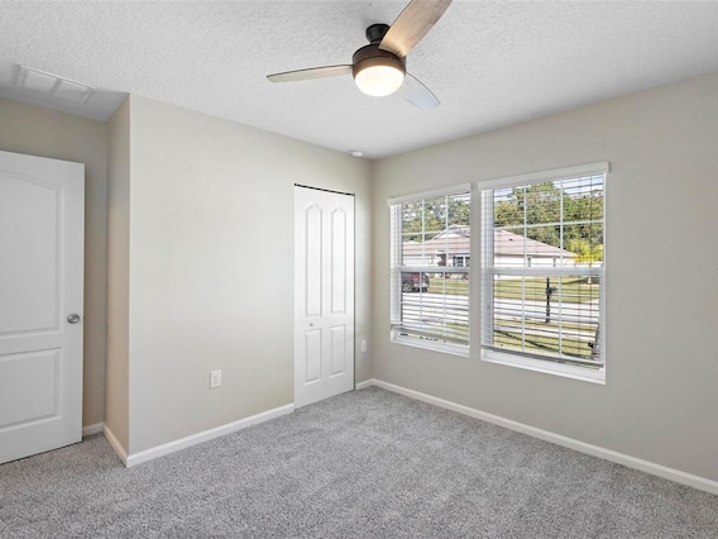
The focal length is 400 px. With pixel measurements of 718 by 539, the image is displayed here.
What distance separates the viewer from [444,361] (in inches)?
146

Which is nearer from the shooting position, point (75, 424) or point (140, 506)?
point (140, 506)

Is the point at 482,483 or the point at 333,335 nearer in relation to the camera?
the point at 482,483

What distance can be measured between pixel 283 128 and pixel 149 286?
1.64 metres

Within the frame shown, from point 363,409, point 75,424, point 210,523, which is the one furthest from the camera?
point 363,409

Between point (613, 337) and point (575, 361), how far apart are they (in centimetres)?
33

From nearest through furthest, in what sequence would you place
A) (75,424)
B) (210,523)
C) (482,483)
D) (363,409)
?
(210,523), (482,483), (75,424), (363,409)

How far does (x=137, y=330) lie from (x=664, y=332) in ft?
11.2

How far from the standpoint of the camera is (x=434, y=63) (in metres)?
2.26

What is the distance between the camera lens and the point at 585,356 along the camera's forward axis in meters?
2.91

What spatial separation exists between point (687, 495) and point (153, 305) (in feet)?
11.5

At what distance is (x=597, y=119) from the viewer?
2790 millimetres

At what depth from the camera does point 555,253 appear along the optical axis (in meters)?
3.04

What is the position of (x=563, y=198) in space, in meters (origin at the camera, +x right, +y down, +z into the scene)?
(1.52, -0.53, 2.99)

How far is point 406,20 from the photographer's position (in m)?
1.48

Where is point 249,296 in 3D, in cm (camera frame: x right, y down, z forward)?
(-91, 23, 329)

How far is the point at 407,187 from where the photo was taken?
4.02 meters

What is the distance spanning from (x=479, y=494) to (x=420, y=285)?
204cm

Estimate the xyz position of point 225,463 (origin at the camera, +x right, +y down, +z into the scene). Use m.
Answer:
(-0.89, 1.30, 2.64)

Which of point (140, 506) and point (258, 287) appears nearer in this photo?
point (140, 506)

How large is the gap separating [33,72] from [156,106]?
665mm

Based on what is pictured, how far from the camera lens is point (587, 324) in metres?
2.90

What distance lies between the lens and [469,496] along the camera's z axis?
2306mm
